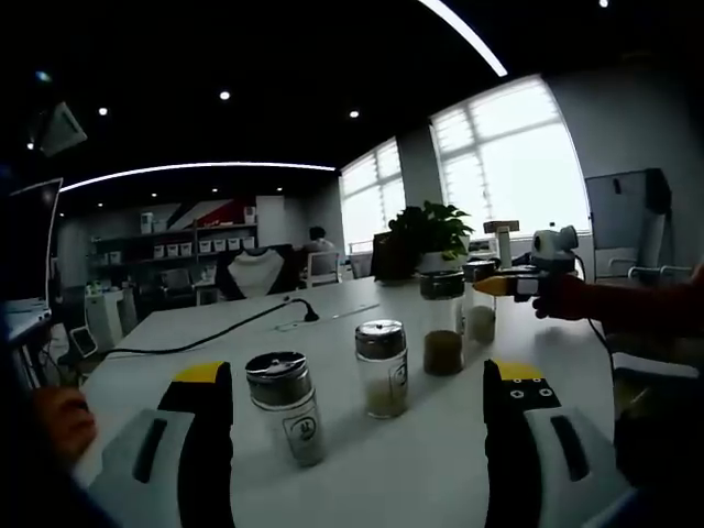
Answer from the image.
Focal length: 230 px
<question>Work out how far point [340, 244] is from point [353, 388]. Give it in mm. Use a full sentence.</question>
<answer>The straight-line distance between point [340, 244] and point [353, 388] is 4464 mm.</answer>
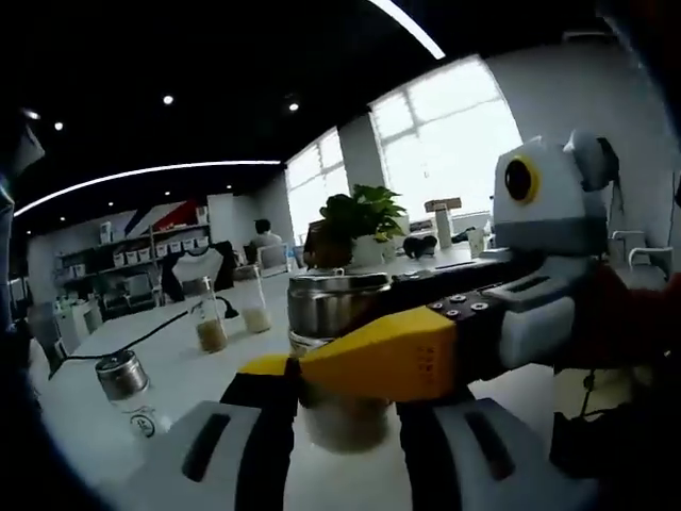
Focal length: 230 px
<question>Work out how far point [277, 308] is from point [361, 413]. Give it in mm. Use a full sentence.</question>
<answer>The straight-line distance between point [277, 308] and point [361, 413] is 490 mm.</answer>
